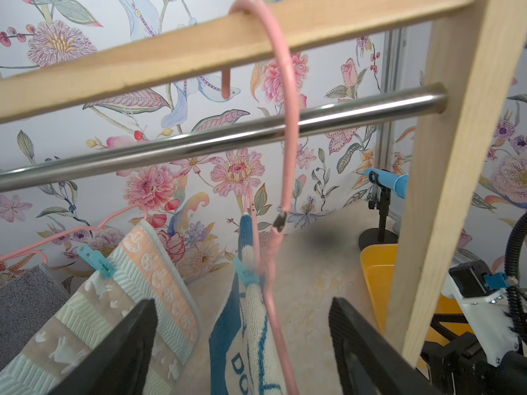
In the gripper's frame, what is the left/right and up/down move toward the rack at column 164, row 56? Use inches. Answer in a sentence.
To center the rack at column 164, row 56 on the tool axis, the gripper moves 1.1 inches to the left and 3.4 inches up.
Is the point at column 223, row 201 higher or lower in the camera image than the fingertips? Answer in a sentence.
In the camera image, the point at column 223, row 201 appears higher than the fingertips.
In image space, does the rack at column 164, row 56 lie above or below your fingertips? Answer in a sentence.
In the 2D image, the rack at column 164, row 56 is above the fingertips.
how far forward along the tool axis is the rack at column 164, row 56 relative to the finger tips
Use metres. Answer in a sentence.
Only counting the approach direction, the rack at column 164, row 56 is forward of the fingertip plane by 0.028 metres.
